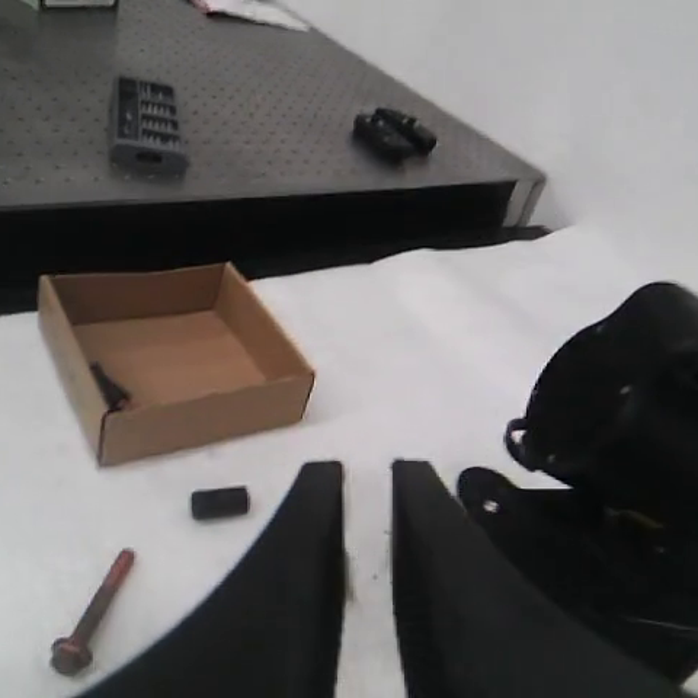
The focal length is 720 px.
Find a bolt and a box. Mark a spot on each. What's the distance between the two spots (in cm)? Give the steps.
Bolt: at (90, 633), depth: about 36.0 cm
Box: at (205, 406), depth: about 46.9 cm
Difference across the image: about 10.4 cm
Depth difference = 46.9 - 36.0 = 10.9 cm
Distance = sqrt(difference across the image^2 + depth difference^2) = sqrt(10.4^2 + 10.9^2) = 15.1 cm
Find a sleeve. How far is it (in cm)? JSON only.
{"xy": [220, 503], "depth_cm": 44.0}
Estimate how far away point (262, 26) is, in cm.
126.6
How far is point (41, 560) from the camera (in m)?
0.39
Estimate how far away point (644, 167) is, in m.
0.91
